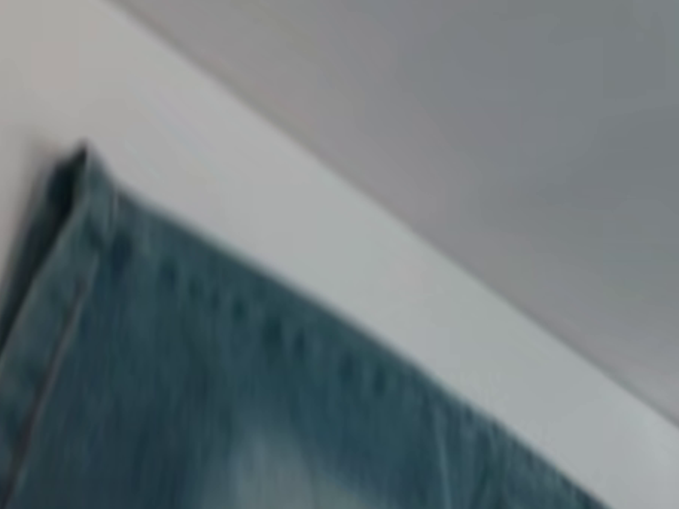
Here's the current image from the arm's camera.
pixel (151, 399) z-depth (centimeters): 28
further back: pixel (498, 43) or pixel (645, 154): pixel (645, 154)
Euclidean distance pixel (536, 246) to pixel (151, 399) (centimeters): 27
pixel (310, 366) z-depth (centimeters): 36
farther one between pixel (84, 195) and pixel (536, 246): pixel (536, 246)
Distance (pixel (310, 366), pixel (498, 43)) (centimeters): 15
